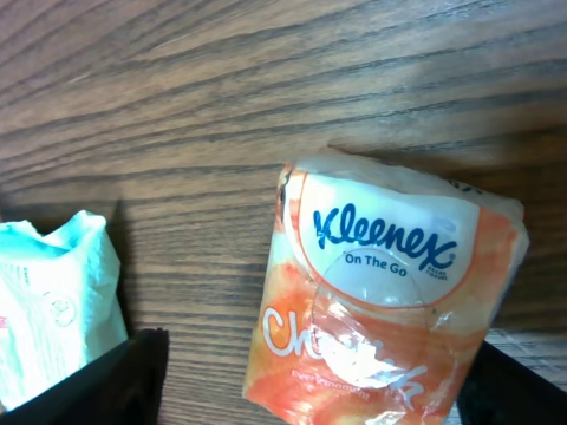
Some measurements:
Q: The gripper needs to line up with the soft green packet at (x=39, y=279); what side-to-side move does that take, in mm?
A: 90 millimeters to the left.
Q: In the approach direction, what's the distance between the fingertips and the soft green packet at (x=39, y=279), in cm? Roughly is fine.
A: Approximately 3 centimeters.
